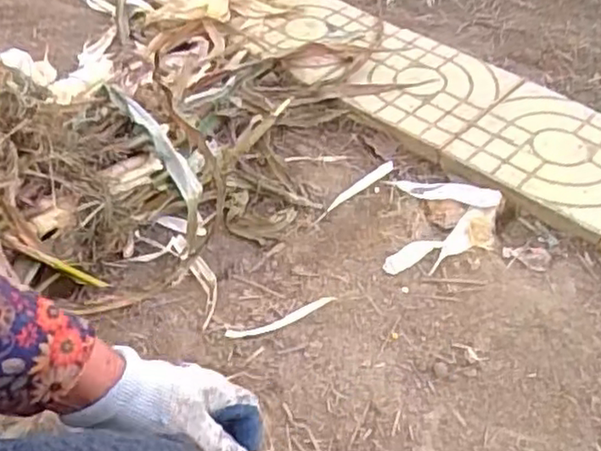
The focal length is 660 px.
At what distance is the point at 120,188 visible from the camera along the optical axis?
2.965 feet

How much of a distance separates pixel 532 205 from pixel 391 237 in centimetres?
23.9

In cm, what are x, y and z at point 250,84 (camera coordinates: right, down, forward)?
(-9.5, -27.1, 128.1)

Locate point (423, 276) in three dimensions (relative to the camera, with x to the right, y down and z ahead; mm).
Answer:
(181, 75, 971)

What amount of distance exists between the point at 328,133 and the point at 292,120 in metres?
0.071

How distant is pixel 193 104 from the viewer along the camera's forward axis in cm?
125.2

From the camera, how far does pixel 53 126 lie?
847mm

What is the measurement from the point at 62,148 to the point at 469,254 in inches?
23.39

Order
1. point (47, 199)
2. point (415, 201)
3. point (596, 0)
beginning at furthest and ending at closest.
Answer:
point (596, 0)
point (415, 201)
point (47, 199)

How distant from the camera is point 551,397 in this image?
830mm

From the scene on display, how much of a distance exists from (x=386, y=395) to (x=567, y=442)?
222 mm

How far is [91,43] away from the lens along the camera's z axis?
1357 mm

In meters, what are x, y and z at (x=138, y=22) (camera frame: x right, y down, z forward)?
(-0.352, -0.443, 1.465)

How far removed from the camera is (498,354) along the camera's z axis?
2.870 feet

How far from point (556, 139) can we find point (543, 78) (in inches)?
9.00

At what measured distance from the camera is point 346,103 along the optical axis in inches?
48.09

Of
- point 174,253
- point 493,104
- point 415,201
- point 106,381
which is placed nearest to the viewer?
point 106,381

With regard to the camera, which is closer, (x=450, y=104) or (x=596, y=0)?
(x=450, y=104)

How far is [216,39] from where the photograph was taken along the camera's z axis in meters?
1.299

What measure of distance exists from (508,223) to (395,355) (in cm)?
31.9

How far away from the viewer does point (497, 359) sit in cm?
87.0

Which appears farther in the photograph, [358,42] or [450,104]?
[358,42]

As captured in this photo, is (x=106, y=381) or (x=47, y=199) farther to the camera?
(x=47, y=199)
